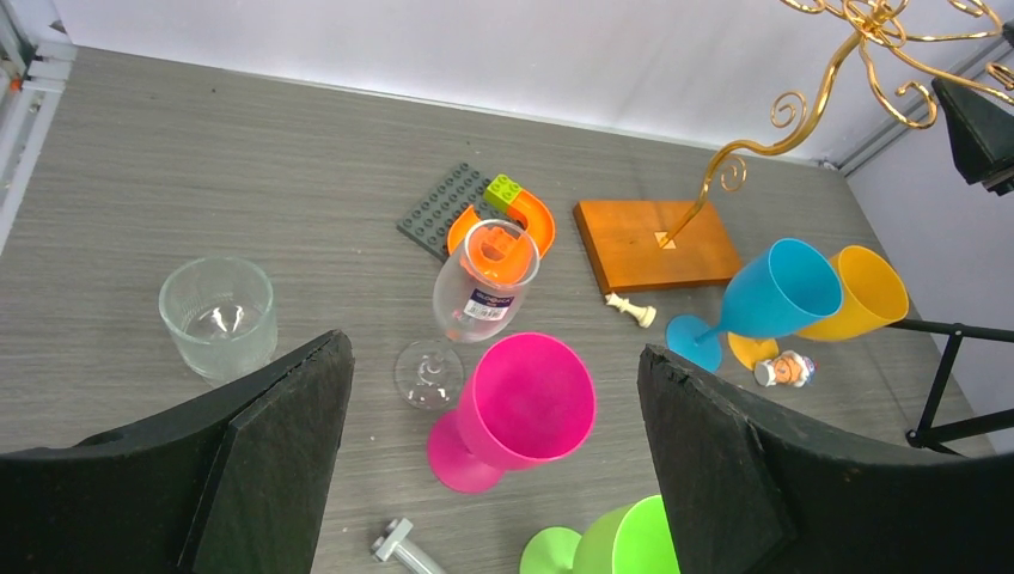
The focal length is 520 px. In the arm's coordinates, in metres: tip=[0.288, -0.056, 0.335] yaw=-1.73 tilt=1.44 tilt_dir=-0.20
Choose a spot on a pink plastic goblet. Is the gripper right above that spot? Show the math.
Pink plastic goblet: at (519, 423)
Going straight down, the gripper lands at: (375, 518)
Error right in the image ≈ 0.094 m
Error up in the image ≈ 0.062 m
Image right, in the arm's axes = (cos(yaw), sin(yaw)) = (cos(-1.73), sin(-1.73)) = (-0.159, -0.987)
Image up, in the arm's axes = (-sin(yaw), cos(yaw)) = (0.987, -0.159)
Move = error right * image right + error up * image up = 0.094 * (-0.159, -0.987) + 0.062 * (0.987, -0.159) = (0.046, -0.103) m
Target = tip + move = (0.288, -0.056) + (0.046, -0.103) = (0.334, -0.159) m
Length of the move = sqrt(0.046^2 + (-0.103)^2) = 0.113 m
Lined up (within 0.02 m)? 0.113 >= 0.02, so no
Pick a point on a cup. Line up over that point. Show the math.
Cup: at (217, 295)
Going straight down, the gripper lands at: (375, 518)
Error right in the image ≈ -0.141 m
Error up in the image ≈ 0.134 m
Image right, in the arm's axes = (cos(yaw), sin(yaw)) = (cos(-1.73), sin(-1.73)) = (-0.159, -0.987)
Image up, in the arm's axes = (-sin(yaw), cos(yaw)) = (0.987, -0.159)
Move = error right * image right + error up * image up = -0.141 * (-0.159, -0.987) + 0.134 * (0.987, -0.159) = (0.155, 0.118) m
Target = tip + move = (0.288, -0.056) + (0.155, 0.118) = (0.443, 0.062) m
Length of the move = sqrt(0.155^2 + 0.118^2) = 0.195 m
Lined up before the move (within 0.02 m)? 0.195 >= 0.02, so no
